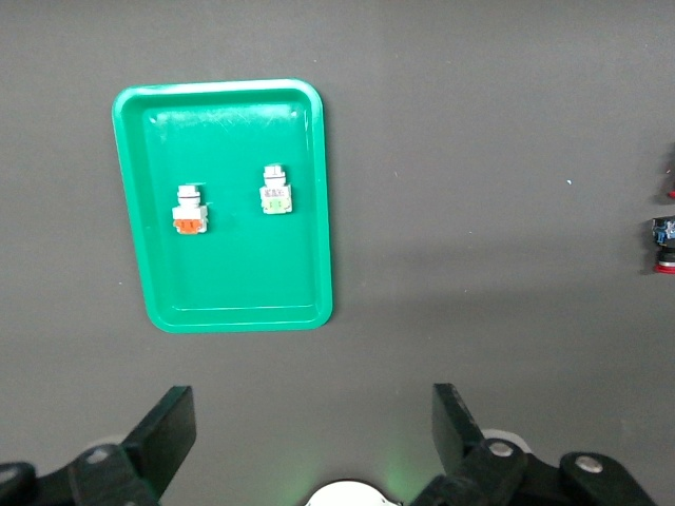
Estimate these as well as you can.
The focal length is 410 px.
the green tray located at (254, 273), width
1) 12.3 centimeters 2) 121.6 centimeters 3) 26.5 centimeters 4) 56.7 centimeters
3) 26.5 centimeters

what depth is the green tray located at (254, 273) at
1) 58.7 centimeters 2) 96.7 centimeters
1) 58.7 centimeters

